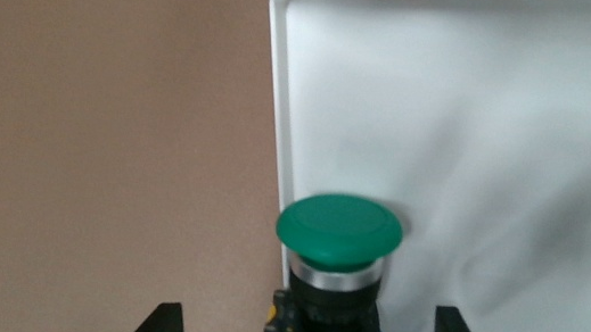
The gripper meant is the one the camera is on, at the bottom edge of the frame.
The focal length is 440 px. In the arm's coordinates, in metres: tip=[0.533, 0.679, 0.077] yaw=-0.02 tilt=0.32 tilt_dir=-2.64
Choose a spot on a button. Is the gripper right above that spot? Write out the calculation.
Button: pixel (337, 310)
Going straight down, the gripper lands at: (317, 309)
Error right in the image: about 0.008 m
Error up in the image: about 0.000 m
Image right, in the arm's axes = (cos(yaw), sin(yaw)) = (cos(-0.02), sin(-0.02)) = (1.000, -0.020)
Image up, in the arm's axes = (-sin(yaw), cos(yaw)) = (0.020, 1.000)
Move = error right * image right + error up * image up = 0.008 * (1.000, -0.020) + 0.000 * (0.020, 1.000) = (0.008, 0.000) m
New position = tip + move = (0.533, 0.679) + (0.008, 0.000) = (0.541, 0.679) m
Length of the move = sqrt(0.008^2 + 0.000^2) = 0.008 m
Lined up (within 0.02 m)? 0.008 < 0.02, so yes
